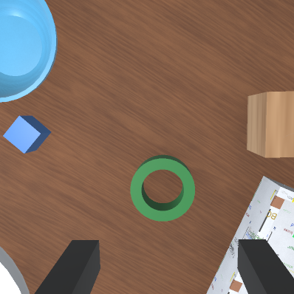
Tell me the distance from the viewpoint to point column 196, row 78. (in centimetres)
22.2 centimetres
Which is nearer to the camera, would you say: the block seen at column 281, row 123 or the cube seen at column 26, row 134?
the block
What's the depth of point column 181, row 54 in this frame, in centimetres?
22.1 centimetres
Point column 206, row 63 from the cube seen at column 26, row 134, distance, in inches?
5.7 inches
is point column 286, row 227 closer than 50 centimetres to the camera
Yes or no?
yes
